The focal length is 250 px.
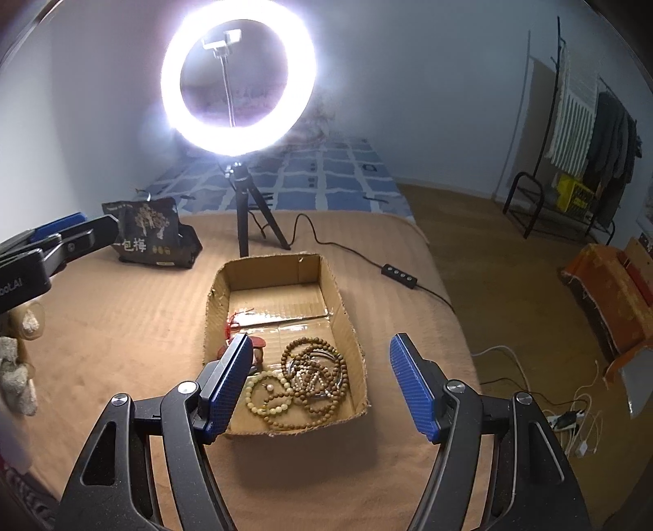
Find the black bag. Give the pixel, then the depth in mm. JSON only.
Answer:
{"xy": [155, 233], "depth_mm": 413}

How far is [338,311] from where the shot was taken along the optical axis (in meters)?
0.339

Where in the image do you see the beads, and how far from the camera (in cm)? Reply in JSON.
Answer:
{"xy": [314, 376], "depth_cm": 29.7}

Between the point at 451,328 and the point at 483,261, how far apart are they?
896mm

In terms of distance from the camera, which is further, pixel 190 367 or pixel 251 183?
pixel 251 183

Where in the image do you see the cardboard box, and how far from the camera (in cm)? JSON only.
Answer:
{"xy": [341, 312], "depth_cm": 32.8}

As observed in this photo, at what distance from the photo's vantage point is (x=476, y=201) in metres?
1.569

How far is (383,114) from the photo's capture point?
4.398ft

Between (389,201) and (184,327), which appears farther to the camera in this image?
(389,201)

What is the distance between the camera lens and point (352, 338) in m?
0.293

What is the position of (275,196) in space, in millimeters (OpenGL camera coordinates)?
(-137, 221, -712)

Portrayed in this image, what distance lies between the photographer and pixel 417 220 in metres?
1.278

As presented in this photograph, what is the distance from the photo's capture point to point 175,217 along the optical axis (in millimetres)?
392

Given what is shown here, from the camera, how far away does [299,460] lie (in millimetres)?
227

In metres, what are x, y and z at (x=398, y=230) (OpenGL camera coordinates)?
(0.187, 0.099, -0.583)

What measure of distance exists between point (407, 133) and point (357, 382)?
64.26 inches

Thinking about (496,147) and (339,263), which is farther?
(496,147)

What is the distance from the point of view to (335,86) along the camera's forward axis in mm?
1229

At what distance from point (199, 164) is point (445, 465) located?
120.2 cm

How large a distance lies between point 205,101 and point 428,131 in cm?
156.4

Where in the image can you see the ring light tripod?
[243,216]
